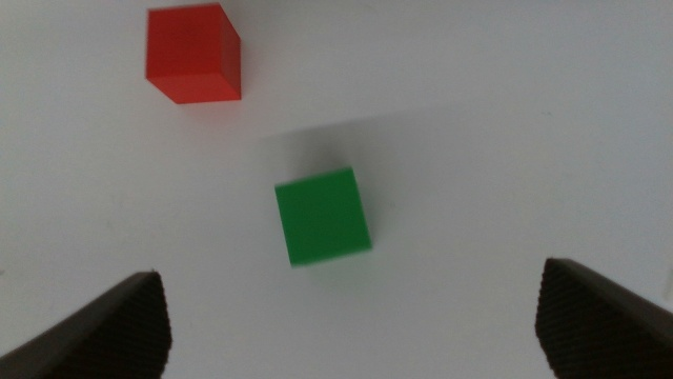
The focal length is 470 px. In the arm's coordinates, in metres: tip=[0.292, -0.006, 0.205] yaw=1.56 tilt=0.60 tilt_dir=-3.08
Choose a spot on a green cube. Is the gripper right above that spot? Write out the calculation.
Green cube: at (323, 215)
Going straight down, the gripper lands at: (361, 316)
Gap right in the image ~ -0.021 m
Gap up in the image ~ 0.058 m
Image right, in the arm's axes = (cos(yaw), sin(yaw)) = (cos(1.56), sin(1.56)) = (0.011, 1.000)
Image up, in the arm's axes = (-sin(yaw), cos(yaw)) = (-1.000, 0.011)
Move = gap right * image right + gap up * image up = -0.021 * (0.011, 1.000) + 0.058 * (-1.000, 0.011) = (-0.058, -0.020) m
Target = tip + move = (0.292, -0.006) + (-0.058, -0.020) = (0.234, -0.026) m
Distance to move = sqrt((-0.058)**2 + (-0.020)**2) = 0.061 m
Lined up (within 0.02 m)? 0.061 >= 0.02, so no
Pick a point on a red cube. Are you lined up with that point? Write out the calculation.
Red cube: at (194, 53)
Going straight down, the gripper lands at: (361, 316)
Gap right in the image ~ -0.106 m
Gap up in the image ~ 0.168 m
Image right, in the arm's axes = (cos(yaw), sin(yaw)) = (cos(1.56), sin(1.56)) = (0.011, 1.000)
Image up, in the arm's axes = (-sin(yaw), cos(yaw)) = (-1.000, 0.011)
Move = gap right * image right + gap up * image up = -0.106 * (0.011, 1.000) + 0.168 * (-1.000, 0.011) = (-0.169, -0.104) m
Target = tip + move = (0.292, -0.006) + (-0.169, -0.104) = (0.123, -0.110) m
Distance to move = sqrt((-0.169)**2 + (-0.104)**2) = 0.198 m
Lined up (within 0.02 m)? 0.198 >= 0.02, so no
